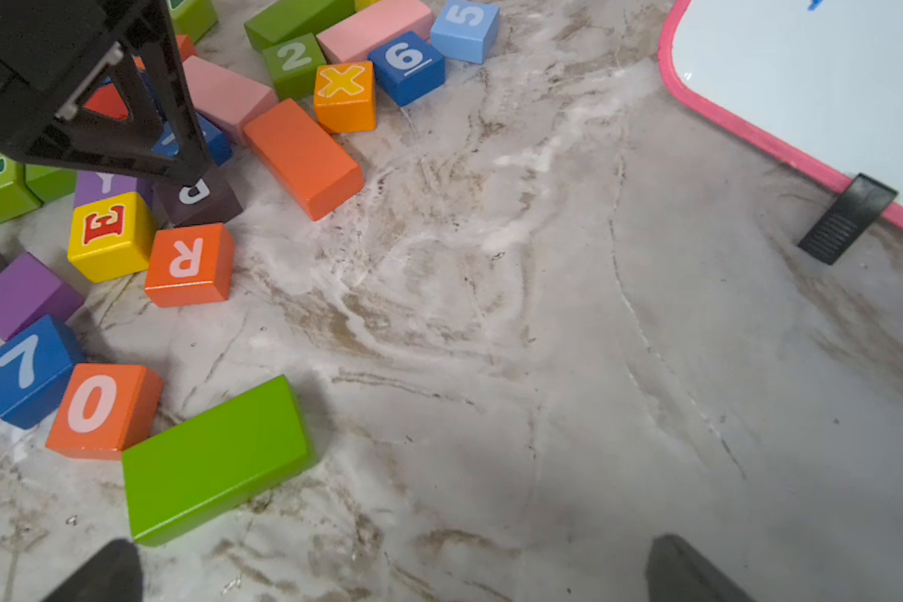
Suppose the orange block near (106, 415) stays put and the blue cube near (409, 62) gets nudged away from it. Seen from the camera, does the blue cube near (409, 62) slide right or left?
right
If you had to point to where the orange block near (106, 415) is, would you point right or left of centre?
left
